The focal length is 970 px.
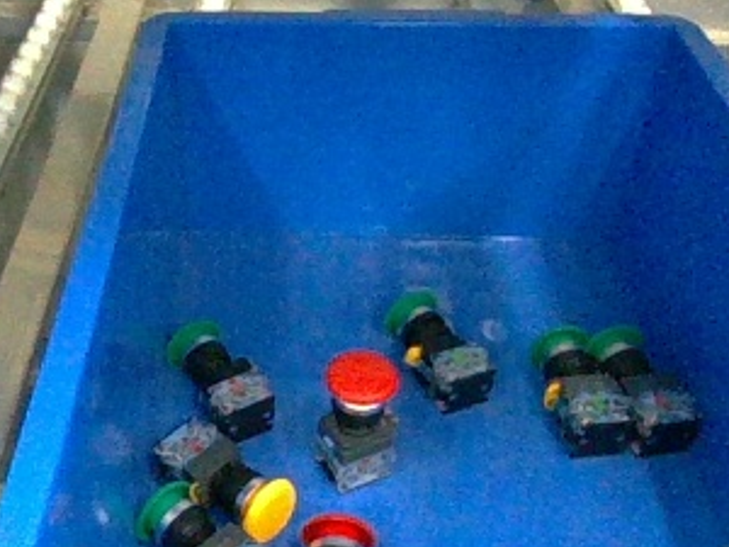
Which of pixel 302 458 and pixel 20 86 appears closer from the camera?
pixel 302 458

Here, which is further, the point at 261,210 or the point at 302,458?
the point at 261,210

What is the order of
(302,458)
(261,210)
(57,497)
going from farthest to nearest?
(261,210)
(302,458)
(57,497)

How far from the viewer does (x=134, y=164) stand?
498mm

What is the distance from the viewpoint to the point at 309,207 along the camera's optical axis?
736 mm

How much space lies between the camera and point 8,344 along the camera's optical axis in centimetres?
57.0

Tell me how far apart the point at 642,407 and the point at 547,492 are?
7.6 cm

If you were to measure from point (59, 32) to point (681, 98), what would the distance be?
0.611 metres

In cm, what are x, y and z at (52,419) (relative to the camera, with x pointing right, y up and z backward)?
(-11.7, -5.5, -35.0)

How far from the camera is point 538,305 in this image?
2.288ft

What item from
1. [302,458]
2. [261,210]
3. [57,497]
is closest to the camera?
[57,497]

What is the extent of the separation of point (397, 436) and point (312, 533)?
0.113 meters

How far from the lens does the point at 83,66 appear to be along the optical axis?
0.926 metres

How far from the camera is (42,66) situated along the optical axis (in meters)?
0.921

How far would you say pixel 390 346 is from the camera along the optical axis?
0.652 metres

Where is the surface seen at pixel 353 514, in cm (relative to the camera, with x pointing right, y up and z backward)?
(-0.6, -13.2, -52.9)

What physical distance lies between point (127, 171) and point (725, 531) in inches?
14.29

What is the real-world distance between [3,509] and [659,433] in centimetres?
39.1

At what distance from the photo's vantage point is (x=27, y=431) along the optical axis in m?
0.345

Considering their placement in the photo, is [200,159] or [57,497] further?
[200,159]

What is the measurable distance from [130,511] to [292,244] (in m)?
0.308

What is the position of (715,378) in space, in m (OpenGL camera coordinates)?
(0.189, -0.058, -0.562)

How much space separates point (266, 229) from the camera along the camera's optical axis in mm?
744
